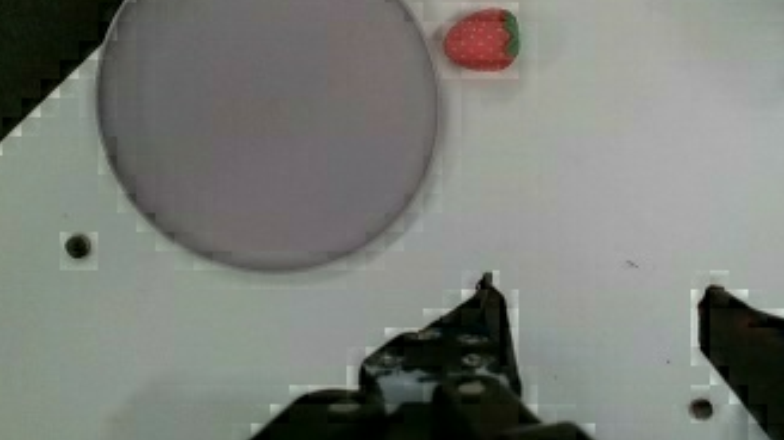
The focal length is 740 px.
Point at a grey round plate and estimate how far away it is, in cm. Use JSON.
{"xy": [266, 96], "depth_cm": 51.0}
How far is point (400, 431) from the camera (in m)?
0.108
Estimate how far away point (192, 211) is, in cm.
51.1
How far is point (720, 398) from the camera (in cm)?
51.2
